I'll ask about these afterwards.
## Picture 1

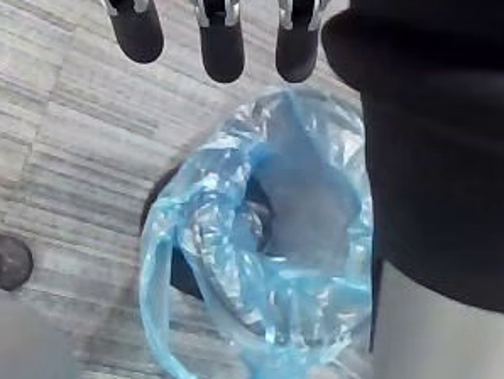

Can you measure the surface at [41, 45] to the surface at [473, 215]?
I'd say 60.8 centimetres.
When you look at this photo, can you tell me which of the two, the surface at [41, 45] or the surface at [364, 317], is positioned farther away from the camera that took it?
I think the surface at [41, 45].
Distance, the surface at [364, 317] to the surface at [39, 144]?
Around 38.8 centimetres, point to point.
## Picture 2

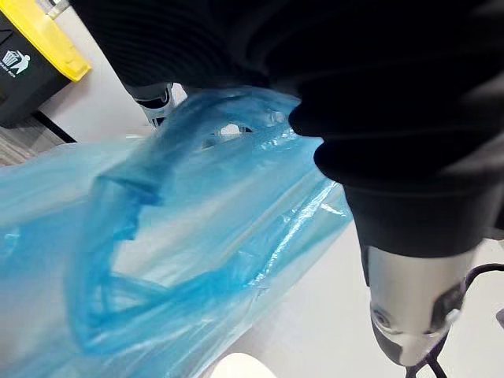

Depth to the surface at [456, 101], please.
Looks like 4.4 centimetres.
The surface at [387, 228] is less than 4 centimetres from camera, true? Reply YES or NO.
NO.
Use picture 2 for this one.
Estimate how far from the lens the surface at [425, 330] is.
I'd say 8.0 centimetres.
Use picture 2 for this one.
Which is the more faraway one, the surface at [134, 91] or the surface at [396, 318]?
My answer is the surface at [134, 91].
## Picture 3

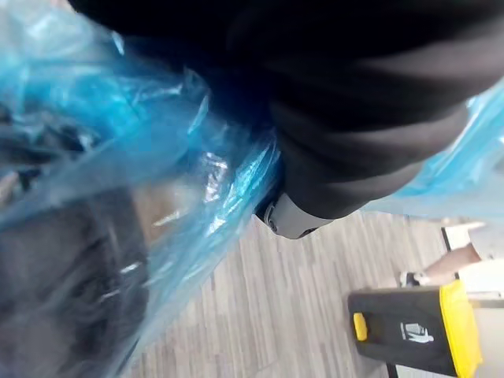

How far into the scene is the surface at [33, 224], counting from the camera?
Roughly 9.9 centimetres from the viewpoint.
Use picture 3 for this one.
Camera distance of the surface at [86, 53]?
I'd say 10.7 centimetres.
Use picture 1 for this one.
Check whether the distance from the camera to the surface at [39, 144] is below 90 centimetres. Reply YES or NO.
YES.
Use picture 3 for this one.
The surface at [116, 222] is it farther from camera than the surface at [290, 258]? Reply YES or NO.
NO.
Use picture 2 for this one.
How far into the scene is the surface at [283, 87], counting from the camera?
About 6.0 centimetres.
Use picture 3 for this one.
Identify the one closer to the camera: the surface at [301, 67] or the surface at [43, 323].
It looks like the surface at [301, 67] is nearer.
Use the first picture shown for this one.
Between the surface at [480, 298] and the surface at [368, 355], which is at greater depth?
That would be the surface at [368, 355].
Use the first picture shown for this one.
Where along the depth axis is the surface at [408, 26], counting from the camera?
Around 5.9 centimetres.
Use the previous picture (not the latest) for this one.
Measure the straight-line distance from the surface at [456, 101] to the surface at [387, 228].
Roughly 3.1 centimetres in a straight line.
